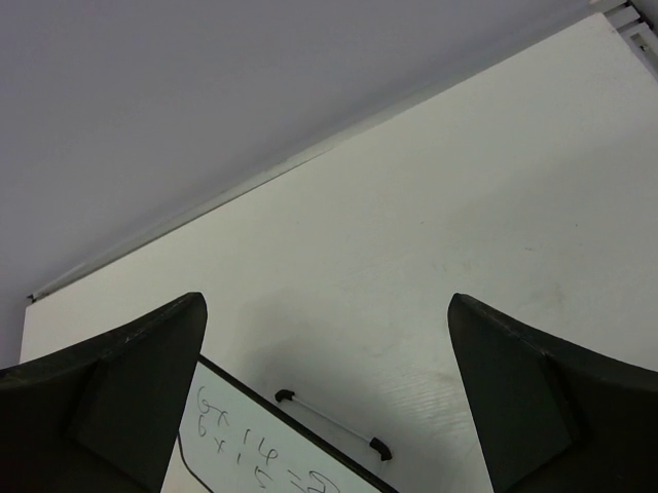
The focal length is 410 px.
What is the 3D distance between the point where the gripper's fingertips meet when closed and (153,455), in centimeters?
7.1

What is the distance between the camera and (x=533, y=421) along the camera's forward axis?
0.086 metres

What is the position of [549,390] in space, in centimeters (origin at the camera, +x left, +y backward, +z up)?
(-4.4, -7.9, -2.9)

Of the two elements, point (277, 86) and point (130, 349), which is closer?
point (130, 349)

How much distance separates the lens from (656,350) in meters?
0.346

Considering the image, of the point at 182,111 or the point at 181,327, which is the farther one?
the point at 182,111

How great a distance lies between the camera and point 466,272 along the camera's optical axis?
44.1 cm

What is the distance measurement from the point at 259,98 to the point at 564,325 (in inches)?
17.16

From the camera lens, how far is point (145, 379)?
10.2 cm

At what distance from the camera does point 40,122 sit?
1.603ft

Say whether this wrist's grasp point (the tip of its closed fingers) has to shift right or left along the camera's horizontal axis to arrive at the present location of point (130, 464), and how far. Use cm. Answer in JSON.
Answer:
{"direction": "left", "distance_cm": 4.3}

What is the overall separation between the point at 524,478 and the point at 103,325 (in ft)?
2.496

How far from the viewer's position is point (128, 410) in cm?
9.3

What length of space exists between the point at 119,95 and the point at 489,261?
0.467 metres

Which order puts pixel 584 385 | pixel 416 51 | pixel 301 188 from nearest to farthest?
1. pixel 584 385
2. pixel 416 51
3. pixel 301 188

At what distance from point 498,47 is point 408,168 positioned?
0.630ft

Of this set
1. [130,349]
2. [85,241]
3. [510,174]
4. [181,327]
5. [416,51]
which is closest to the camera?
[130,349]

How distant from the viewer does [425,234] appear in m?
0.477

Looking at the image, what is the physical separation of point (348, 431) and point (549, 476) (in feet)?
1.319

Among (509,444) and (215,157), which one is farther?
(215,157)

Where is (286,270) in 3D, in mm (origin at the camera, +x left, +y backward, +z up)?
(55, -556, -35)

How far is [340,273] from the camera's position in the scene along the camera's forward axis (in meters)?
0.515

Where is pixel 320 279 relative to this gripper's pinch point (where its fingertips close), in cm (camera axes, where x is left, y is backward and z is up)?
(0.6, -37.8, -2.6)

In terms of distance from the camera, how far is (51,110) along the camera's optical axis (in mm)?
475

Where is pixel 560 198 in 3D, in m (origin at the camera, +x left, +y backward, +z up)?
(-0.244, -0.419, 0.048)

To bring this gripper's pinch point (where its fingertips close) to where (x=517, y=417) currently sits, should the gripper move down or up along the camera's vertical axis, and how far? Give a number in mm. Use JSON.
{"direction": "down", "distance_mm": 21}

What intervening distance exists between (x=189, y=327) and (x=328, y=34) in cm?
42.6
